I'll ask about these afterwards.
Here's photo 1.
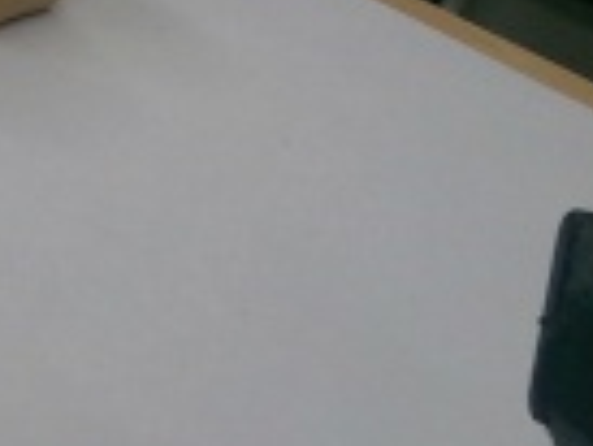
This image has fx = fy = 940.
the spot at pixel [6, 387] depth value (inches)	7
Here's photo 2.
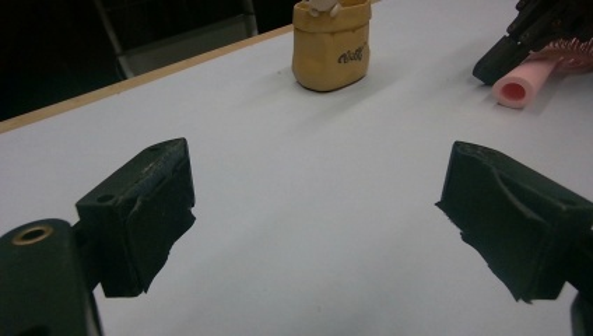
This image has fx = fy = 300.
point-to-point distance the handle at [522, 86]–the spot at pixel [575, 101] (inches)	2
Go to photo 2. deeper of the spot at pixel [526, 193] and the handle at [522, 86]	handle at [522, 86]
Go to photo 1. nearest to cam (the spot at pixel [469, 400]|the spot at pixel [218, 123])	spot at pixel [469, 400]
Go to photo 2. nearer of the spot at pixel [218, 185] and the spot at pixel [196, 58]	spot at pixel [218, 185]
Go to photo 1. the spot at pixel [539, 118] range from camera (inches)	16
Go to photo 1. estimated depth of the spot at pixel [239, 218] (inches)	10
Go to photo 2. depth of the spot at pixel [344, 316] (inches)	6
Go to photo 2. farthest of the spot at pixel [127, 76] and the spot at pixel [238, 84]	spot at pixel [127, 76]
